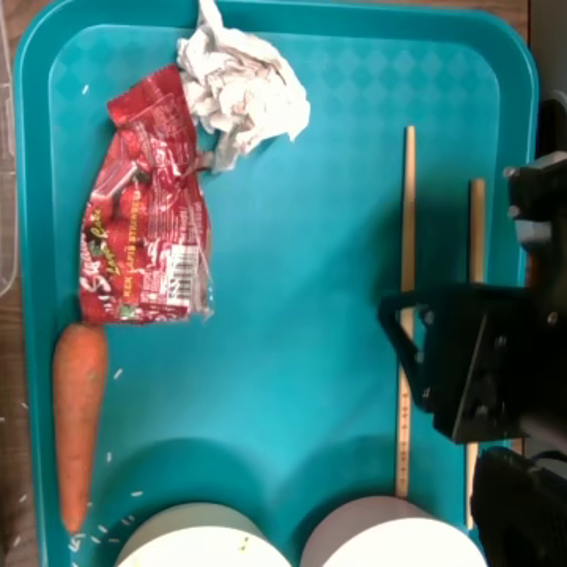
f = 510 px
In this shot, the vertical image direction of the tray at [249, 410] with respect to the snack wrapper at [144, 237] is down.
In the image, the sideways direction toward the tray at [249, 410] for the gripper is right.
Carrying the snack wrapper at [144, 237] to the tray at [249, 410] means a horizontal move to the right in the frame.
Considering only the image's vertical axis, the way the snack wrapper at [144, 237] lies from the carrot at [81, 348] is up.
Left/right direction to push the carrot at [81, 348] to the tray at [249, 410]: right.
